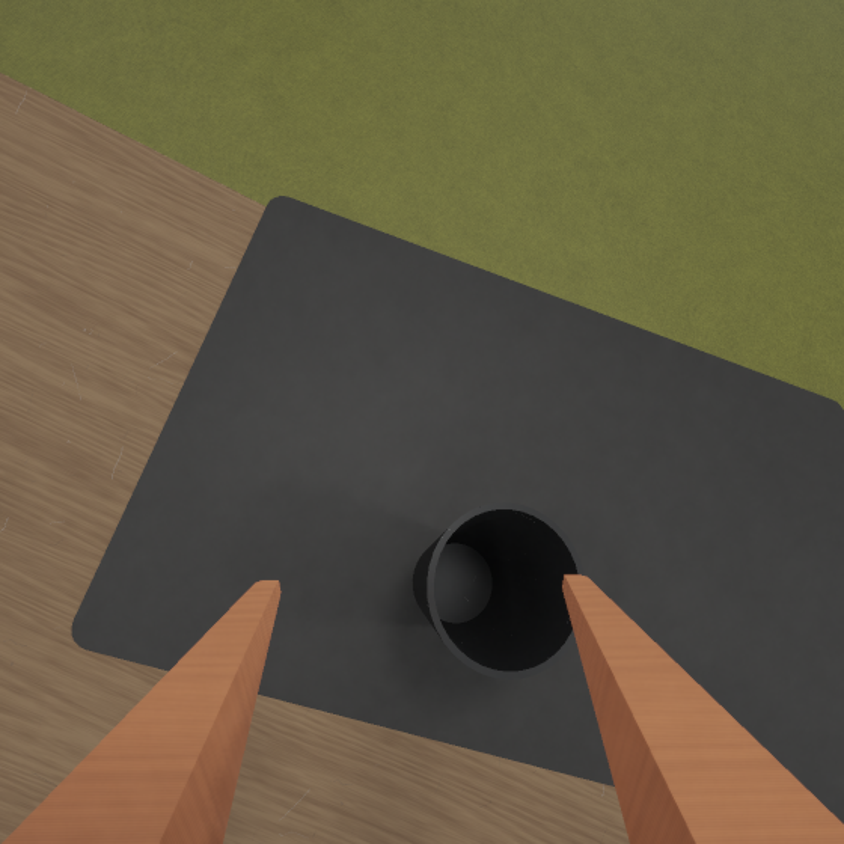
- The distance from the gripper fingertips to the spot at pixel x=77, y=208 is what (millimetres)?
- 347 mm
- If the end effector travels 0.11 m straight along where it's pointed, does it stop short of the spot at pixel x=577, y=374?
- yep
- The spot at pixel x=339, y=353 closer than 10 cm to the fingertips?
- nope
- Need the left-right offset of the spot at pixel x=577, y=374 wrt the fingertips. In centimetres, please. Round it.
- 11 cm right
